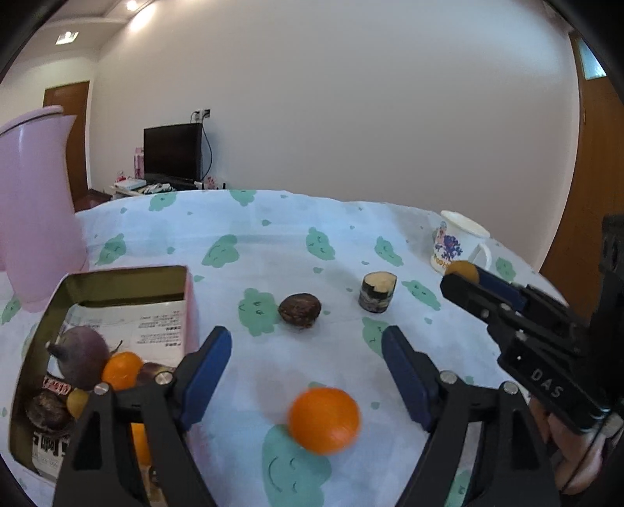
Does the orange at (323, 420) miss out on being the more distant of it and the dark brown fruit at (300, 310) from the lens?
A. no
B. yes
B
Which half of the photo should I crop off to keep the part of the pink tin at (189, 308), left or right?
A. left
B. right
B
